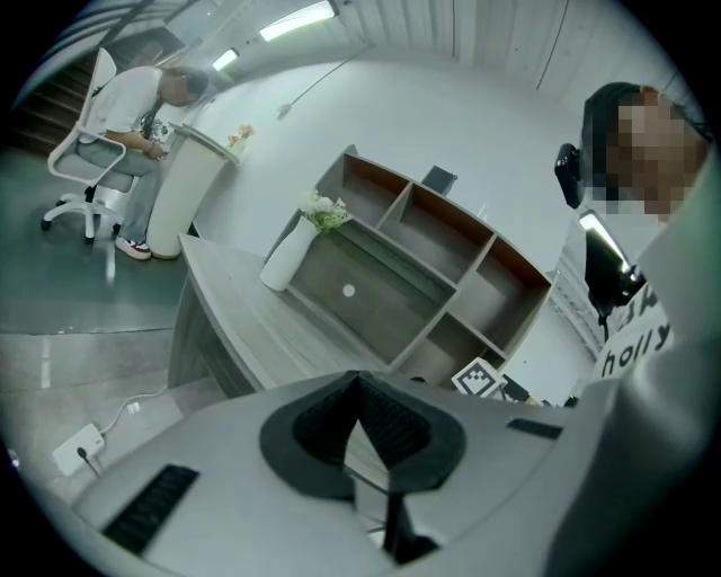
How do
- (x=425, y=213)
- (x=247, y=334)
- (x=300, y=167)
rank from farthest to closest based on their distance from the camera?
(x=300, y=167) → (x=425, y=213) → (x=247, y=334)

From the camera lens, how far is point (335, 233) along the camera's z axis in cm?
70.0

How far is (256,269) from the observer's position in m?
0.525

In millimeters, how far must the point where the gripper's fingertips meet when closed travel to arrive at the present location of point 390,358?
552

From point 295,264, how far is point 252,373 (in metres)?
0.352

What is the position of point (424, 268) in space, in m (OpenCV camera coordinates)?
(0.197, -0.061, 0.491)

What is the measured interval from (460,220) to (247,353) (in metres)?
0.661

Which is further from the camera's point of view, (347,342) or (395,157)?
(395,157)

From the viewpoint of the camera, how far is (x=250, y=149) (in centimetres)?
95.5

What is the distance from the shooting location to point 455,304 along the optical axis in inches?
21.74

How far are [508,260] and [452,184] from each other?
0.334 metres

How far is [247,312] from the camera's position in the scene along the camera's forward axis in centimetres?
32.4

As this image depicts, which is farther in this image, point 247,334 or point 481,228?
point 481,228

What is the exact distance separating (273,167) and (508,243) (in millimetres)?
1260

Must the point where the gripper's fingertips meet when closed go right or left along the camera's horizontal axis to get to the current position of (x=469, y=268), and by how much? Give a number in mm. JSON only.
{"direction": "right", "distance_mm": 332}

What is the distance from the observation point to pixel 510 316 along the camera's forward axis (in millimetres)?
488

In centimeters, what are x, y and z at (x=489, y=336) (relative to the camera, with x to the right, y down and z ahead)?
(47.0, 17.1, 51.2)

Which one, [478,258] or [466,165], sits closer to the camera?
[478,258]

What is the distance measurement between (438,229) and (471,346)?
17.52 inches

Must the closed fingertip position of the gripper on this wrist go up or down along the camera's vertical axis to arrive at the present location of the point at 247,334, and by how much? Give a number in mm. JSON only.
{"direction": "down", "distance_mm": 30}

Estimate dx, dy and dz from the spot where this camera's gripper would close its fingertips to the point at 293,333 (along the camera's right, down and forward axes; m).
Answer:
(-0.162, 0.051, 0.272)

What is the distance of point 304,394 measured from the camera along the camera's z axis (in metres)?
0.074

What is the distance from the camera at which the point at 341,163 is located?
1.944 feet

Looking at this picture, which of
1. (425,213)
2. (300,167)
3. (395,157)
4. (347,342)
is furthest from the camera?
(300,167)

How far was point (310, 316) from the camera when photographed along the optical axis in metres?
0.518

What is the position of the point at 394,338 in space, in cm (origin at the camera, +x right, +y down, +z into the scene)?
(13.5, 18.5, 61.0)

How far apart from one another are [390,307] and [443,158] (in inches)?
26.89
